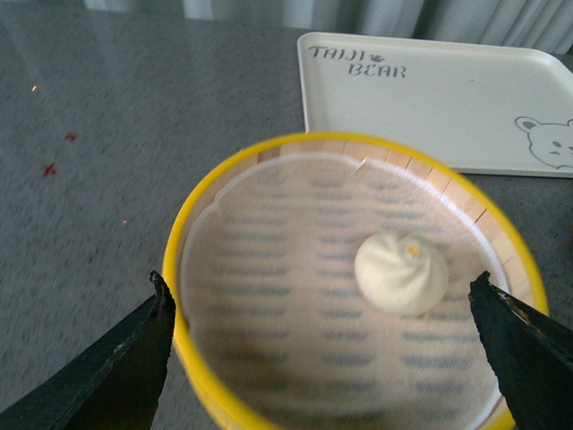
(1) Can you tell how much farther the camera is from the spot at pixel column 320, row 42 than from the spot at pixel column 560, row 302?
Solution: Around 10.3 in
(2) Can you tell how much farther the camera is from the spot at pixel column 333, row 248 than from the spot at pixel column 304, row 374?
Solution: Around 2.3 in
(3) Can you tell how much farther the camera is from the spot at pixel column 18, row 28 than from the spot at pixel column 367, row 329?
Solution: Around 10.4 in
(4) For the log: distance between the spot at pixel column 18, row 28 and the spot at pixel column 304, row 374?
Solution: Around 23.0 in
